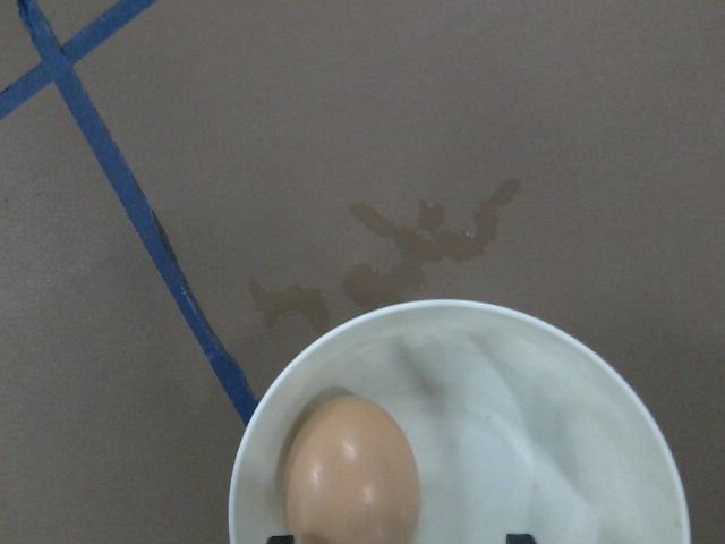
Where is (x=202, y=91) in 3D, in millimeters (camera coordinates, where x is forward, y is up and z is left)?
(208, 72, 63)

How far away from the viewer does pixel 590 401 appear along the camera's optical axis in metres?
0.17

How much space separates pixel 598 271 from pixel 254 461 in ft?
0.43

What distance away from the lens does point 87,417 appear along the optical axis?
8.39 inches

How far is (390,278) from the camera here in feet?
0.64

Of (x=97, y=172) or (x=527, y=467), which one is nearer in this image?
(x=527, y=467)

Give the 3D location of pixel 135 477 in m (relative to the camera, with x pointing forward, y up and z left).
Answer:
(0.209, -0.081, 0.091)

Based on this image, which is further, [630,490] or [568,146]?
[568,146]

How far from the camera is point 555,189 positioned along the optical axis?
186 mm

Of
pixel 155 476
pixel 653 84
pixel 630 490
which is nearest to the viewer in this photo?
pixel 630 490

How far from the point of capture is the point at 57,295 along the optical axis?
0.709 feet

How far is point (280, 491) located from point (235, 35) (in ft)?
0.55

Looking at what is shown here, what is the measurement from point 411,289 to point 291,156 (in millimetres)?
68

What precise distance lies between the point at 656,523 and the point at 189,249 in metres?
0.18

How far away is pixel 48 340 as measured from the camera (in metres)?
0.22

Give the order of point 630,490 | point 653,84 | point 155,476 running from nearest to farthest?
point 630,490, point 653,84, point 155,476

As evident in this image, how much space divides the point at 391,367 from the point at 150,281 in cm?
10.2

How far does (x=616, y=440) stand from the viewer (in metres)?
0.16

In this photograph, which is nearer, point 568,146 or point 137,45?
point 568,146

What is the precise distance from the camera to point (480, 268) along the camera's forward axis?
0.623 feet

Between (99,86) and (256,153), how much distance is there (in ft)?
0.24

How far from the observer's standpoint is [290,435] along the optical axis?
0.17 m

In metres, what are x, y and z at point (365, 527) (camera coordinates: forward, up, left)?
(0.153, -0.073, -0.001)
